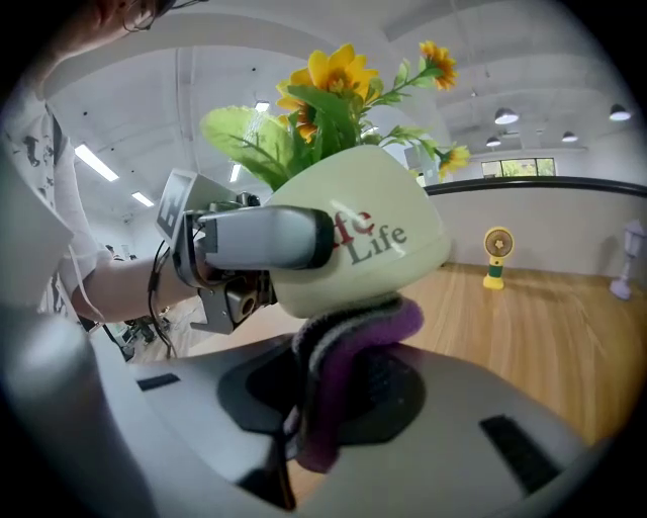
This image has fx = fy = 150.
The camera sees the spot at (406, 201) at a depth of 78 millimeters.
The camera sees the spot at (464, 225) at a depth of 362 millimeters.
The camera sees the spot at (215, 174) at a depth of 3819 millimeters.
The camera sees the spot at (431, 177) at a depth of 3453 millimeters.
